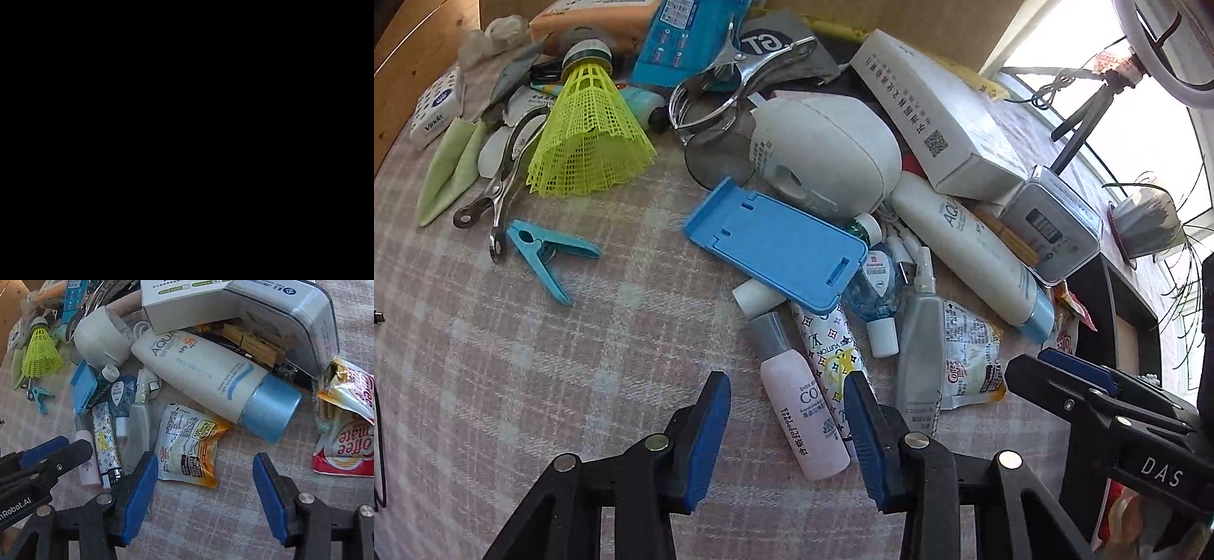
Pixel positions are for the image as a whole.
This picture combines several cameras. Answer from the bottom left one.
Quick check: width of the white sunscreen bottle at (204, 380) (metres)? Somewhere near 0.044m.
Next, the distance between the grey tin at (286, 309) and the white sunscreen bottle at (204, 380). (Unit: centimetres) They're about 7.2cm apart.
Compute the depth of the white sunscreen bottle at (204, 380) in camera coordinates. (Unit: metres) It's about 0.144m away.
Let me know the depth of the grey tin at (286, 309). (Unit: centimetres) About 9.2cm from the camera.
